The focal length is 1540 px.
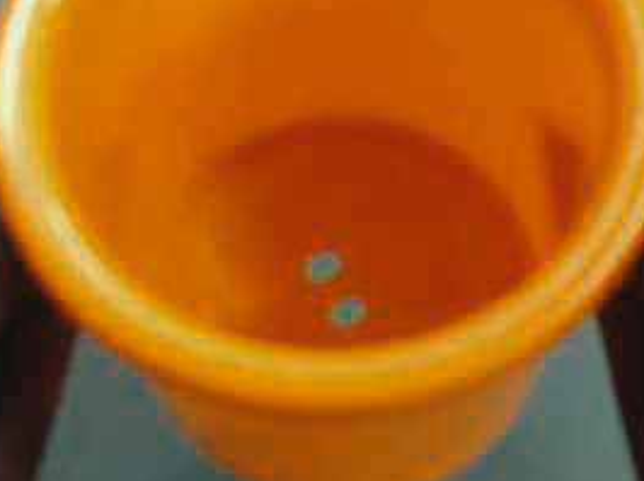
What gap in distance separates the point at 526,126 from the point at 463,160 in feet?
0.04

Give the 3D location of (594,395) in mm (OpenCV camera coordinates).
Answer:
(37, 21, 215)

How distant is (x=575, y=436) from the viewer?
0.21 m

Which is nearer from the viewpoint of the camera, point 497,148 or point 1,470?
point 1,470

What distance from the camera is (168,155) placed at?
0.16 metres

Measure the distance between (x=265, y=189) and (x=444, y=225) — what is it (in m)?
0.02

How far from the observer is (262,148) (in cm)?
16.5

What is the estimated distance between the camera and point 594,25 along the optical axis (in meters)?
0.13

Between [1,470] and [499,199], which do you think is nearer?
[1,470]

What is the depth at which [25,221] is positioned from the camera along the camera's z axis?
0.12m

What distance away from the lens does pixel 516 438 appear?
21.1cm

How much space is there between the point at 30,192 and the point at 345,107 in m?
0.05

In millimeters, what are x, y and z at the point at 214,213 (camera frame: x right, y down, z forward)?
(-12, -3, 167)

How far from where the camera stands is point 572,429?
0.696ft

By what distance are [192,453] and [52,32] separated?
92 millimetres

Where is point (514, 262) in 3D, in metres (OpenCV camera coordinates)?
(0.020, 0.002, 0.163)

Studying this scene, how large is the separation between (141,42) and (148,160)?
0.048 feet

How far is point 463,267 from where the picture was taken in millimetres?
170

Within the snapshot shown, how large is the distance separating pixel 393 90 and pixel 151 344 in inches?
2.23

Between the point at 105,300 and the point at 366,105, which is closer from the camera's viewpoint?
the point at 105,300

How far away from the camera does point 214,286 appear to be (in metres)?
0.17
